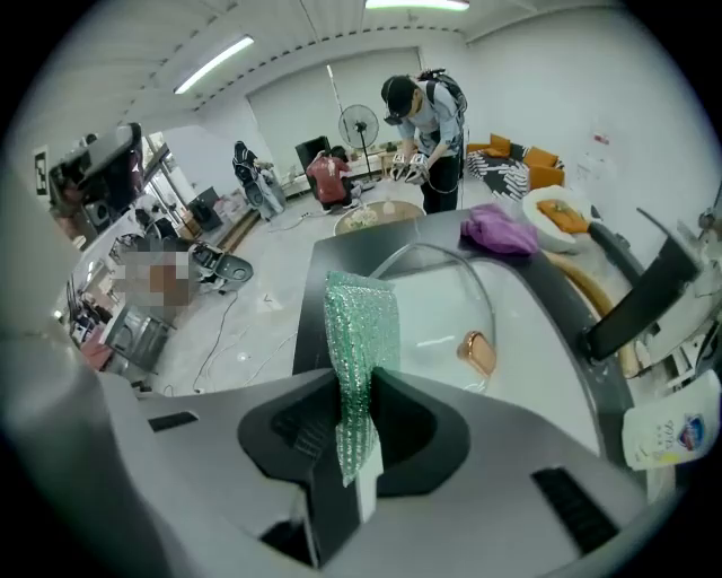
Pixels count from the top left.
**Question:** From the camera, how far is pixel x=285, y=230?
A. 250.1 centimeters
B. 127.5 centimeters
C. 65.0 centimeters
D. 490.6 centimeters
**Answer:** A

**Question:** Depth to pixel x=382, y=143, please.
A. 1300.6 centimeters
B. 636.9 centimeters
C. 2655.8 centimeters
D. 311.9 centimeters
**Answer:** D

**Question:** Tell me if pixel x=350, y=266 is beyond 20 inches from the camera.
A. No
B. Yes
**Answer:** A

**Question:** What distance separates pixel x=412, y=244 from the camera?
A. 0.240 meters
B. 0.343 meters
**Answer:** B

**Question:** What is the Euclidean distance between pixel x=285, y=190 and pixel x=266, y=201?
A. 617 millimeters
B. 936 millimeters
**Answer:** B

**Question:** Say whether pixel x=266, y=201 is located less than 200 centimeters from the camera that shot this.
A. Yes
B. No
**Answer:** B

